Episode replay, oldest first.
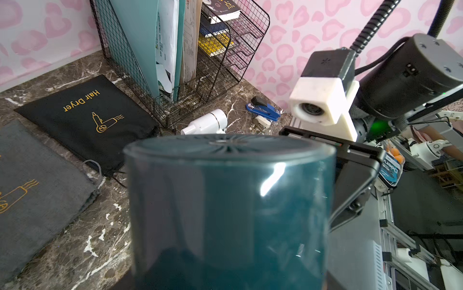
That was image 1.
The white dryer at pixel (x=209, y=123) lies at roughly 0.489 m from the camera.
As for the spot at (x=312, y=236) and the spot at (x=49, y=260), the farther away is the spot at (x=49, y=260).
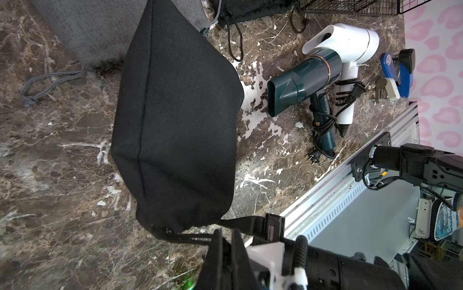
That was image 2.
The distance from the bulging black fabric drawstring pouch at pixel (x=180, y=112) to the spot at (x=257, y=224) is 0.147 m.
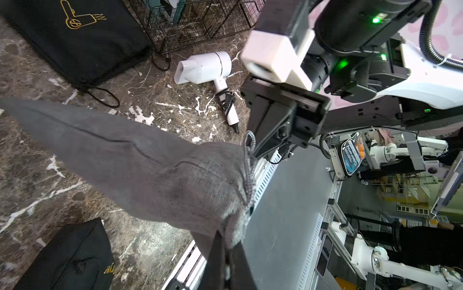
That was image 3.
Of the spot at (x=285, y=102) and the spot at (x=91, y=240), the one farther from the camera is the spot at (x=91, y=240).
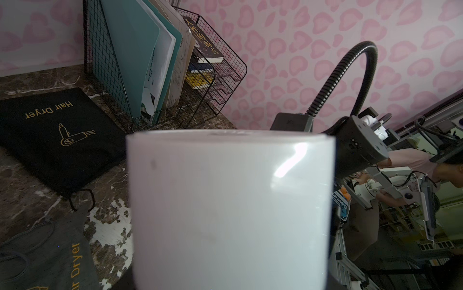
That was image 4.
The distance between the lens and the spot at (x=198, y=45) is 0.545 m.
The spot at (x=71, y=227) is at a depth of 0.277 m.
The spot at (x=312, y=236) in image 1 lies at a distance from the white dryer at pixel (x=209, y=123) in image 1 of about 0.447 m.
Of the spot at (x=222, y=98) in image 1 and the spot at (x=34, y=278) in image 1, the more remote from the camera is the spot at (x=222, y=98) in image 1.
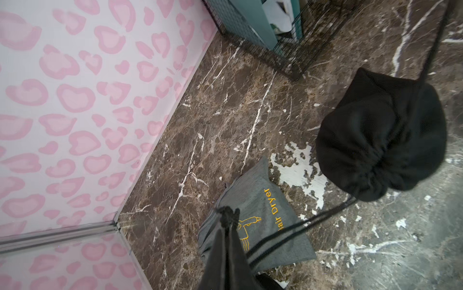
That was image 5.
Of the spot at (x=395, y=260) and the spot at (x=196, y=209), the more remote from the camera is the spot at (x=196, y=209).
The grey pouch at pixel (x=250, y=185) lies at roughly 0.322 m from the camera.
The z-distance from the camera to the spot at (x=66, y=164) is 0.448 m.
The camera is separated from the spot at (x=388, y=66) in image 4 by 0.558 m.
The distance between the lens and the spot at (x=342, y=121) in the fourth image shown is 0.204 m.
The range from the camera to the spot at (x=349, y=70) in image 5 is 0.349 m.
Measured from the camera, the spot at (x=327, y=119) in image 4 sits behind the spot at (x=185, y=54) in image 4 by 0.297 m.
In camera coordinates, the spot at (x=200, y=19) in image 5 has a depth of 0.541 m.
